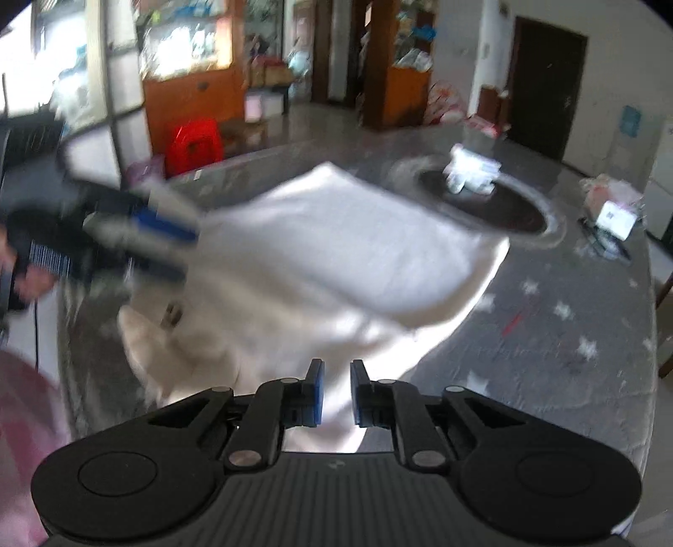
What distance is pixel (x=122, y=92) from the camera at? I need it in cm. 121.7 cm.
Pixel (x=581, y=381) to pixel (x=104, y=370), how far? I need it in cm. 39.7 cm.
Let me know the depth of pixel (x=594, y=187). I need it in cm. 46.7 cm.
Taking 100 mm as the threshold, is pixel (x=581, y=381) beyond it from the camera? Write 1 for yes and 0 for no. 1
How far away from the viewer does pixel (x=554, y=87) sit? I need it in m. 2.698 m.
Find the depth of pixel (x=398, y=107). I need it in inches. 121.6 in.
